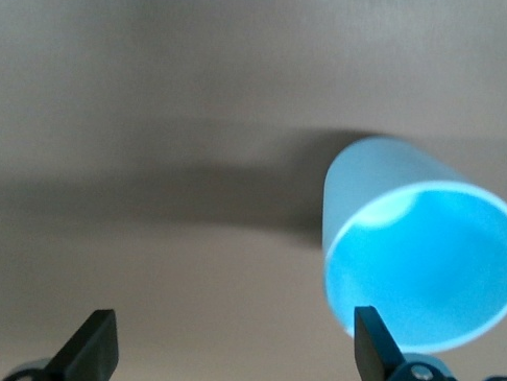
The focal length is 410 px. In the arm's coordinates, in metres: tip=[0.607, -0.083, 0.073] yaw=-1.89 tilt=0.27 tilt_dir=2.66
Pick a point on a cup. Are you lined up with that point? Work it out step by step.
Cup: at (426, 247)
Where the gripper would land: (249, 216)
Offset right in the picture: about 0.093 m
Offset up in the picture: about 0.000 m
Picture right, in the arm's axes = (cos(yaw), sin(yaw)) = (cos(-1.89), sin(-1.89)) = (-0.314, -0.949)
Picture up, in the arm's axes = (-sin(yaw), cos(yaw)) = (0.949, -0.314)
Move = offset right * picture right + offset up * picture up = 0.093 * (-0.314, -0.949) + 0.000 * (0.949, -0.314) = (-0.029, -0.088) m
New position = tip + move = (0.607, -0.083) + (-0.029, -0.088) = (0.578, -0.171) m
Length of the move = sqrt((-0.029)^2 + (-0.088)^2) = 0.093 m
Lined up (within 0.02 m)? 0.093 >= 0.02, so no
